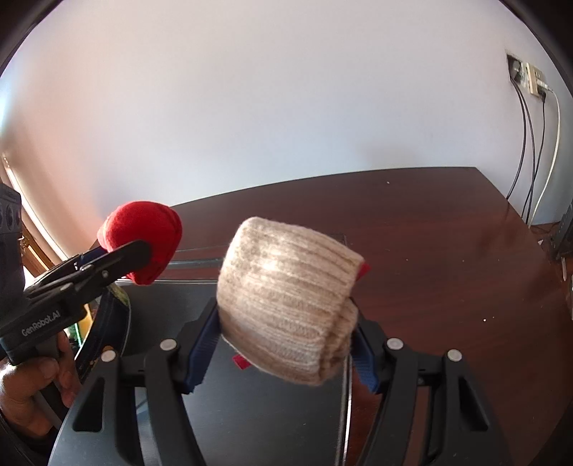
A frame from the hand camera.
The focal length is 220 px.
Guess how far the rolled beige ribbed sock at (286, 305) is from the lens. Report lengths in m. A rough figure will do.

It's roughly 0.08 m from the lens.

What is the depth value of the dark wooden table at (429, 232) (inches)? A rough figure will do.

Roughly 10 in from the viewpoint.

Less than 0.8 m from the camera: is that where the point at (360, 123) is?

Yes

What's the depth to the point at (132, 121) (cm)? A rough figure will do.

The point at (132, 121) sits about 42 cm away.

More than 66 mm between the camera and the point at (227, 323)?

Yes

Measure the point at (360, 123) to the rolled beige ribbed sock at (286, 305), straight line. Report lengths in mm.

Close to 363 mm.

